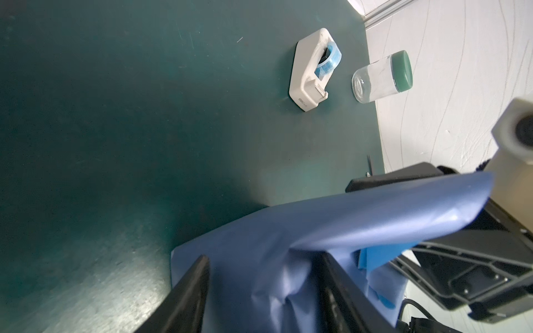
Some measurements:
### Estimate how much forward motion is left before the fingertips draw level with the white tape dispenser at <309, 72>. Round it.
25 cm from the fingertips.

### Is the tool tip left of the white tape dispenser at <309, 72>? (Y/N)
Y

